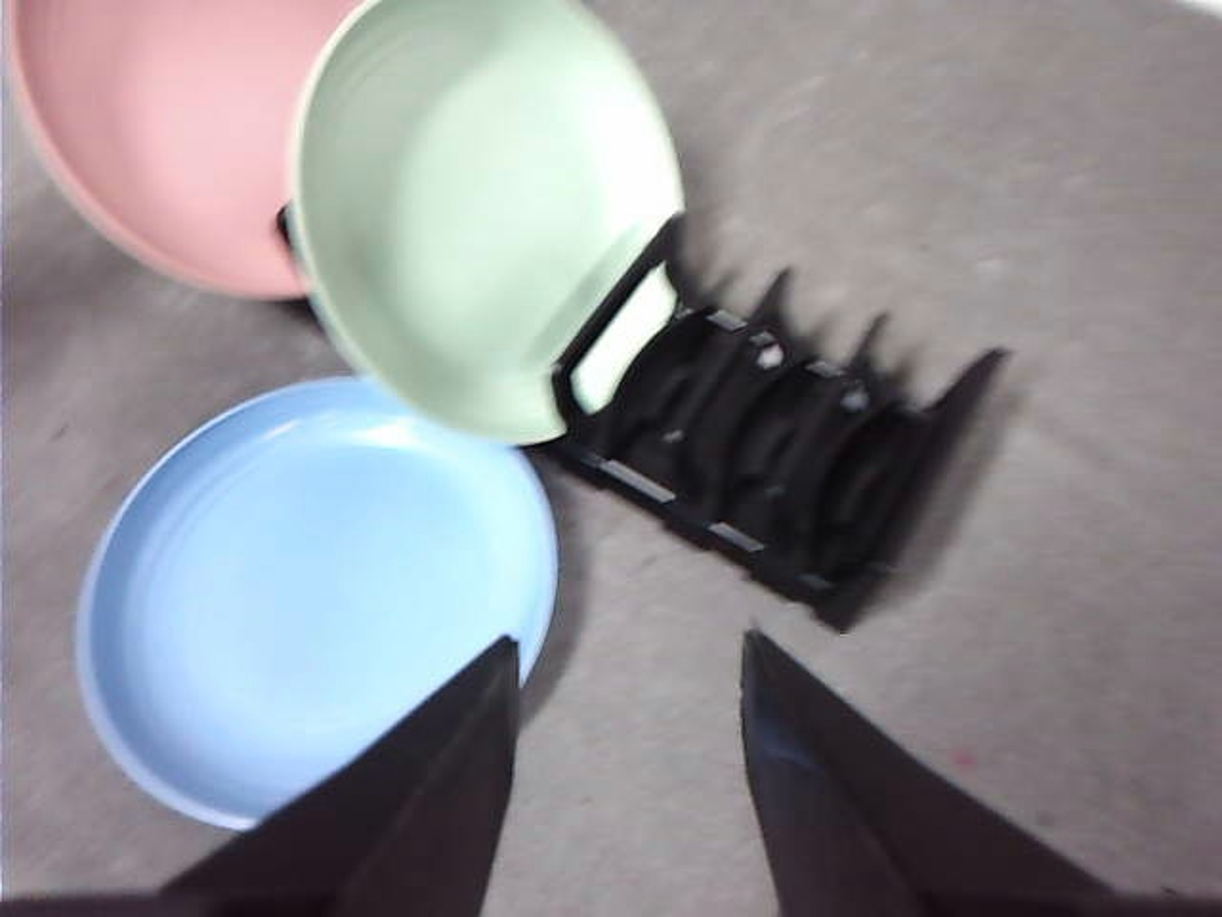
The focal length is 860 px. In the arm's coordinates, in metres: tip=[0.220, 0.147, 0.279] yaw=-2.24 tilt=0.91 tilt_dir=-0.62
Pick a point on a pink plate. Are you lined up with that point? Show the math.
Pink plate: pixel (159, 104)
Where the gripper would land, going straight down: (658, 863)
Offset right in the picture ≈ -0.235 m
Offset up in the picture ≈ 0.319 m
Picture right, in the arm's axes = (cos(yaw), sin(yaw)) = (cos(-2.24), sin(-2.24)) = (-0.620, -0.784)
Picture up, in the arm's axes = (-sin(yaw), cos(yaw)) = (0.784, -0.620)
Move = offset right * picture right + offset up * picture up = -0.235 * (-0.620, -0.784) + 0.319 * (0.784, -0.620) = (0.396, -0.014) m
New position = tip + move = (0.220, 0.147) + (0.396, -0.014) = (0.616, 0.133) m
Distance to move = sqrt(0.396^2 + (-0.014)^2) = 0.396 m
Lined up (within 0.02 m)? 0.396 >= 0.02, so no
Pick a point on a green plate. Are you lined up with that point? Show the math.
Green plate: pixel (485, 167)
Where the gripper would land, going straight down: (658, 863)
Offset right in the picture ≈ -0.077 m
Offset up in the picture ≈ 0.286 m
Picture right, in the arm's axes = (cos(yaw), sin(yaw)) = (cos(-2.24), sin(-2.24)) = (-0.620, -0.784)
Picture up, in the arm's axes = (-sin(yaw), cos(yaw)) = (0.784, -0.620)
Move = offset right * picture right + offset up * picture up = -0.077 * (-0.620, -0.784) + 0.286 * (0.784, -0.620) = (0.272, -0.117) m
New position = tip + move = (0.220, 0.147) + (0.272, -0.117) = (0.492, 0.030) m
Distance to move = sqrt(0.272^2 + (-0.117)^2) = 0.296 m
Lined up (within 0.02 m)? 0.296 >= 0.02, so no
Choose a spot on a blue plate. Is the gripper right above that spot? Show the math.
Blue plate: pixel (325, 553)
Where the gripper would land, going straight down: (658, 863)
Offset right in the picture ≈ -0.151 m
Offset up in the picture ≈ 0.127 m
Picture right, in the arm's axes = (cos(yaw), sin(yaw)) = (cos(-2.24), sin(-2.24)) = (-0.620, -0.784)
Picture up, in the arm's axes = (-sin(yaw), cos(yaw)) = (0.784, -0.620)
Move = offset right * picture right + offset up * picture up = -0.151 * (-0.620, -0.784) + 0.127 * (0.784, -0.620) = (0.193, 0.040) m
New position = tip + move = (0.220, 0.147) + (0.193, 0.040) = (0.413, 0.187) m
Distance to move = sqrt(0.193^2 + 0.040^2) = 0.197 m
Lined up (within 0.02 m)? 0.197 >= 0.02, so no
